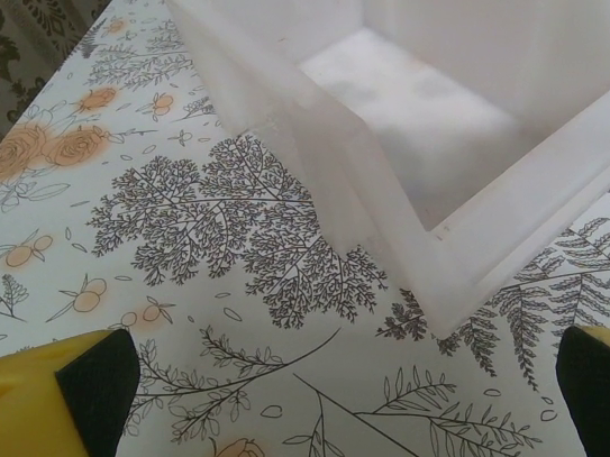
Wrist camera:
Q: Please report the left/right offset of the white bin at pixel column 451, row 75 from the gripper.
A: 5.7 centimetres right, approximately.
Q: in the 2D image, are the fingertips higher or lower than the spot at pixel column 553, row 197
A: The fingertips are lower in the 2D image.
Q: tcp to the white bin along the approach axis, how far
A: The white bin: 16.7 centimetres.
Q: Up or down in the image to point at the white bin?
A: The gripper should go up.
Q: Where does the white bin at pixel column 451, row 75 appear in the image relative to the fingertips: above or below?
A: The white bin at pixel column 451, row 75 appears above the fingertips in the image.
